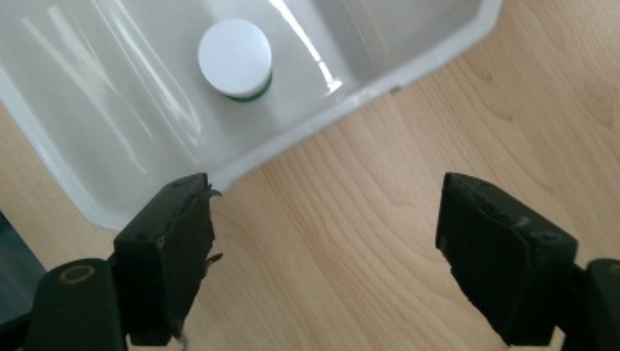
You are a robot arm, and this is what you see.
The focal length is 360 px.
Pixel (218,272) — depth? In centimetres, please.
26.4 cm

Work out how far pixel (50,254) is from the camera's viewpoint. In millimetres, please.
252 mm

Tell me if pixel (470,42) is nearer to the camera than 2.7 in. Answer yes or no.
no

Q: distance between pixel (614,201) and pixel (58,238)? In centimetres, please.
41.7 cm

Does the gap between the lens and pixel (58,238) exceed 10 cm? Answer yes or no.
yes

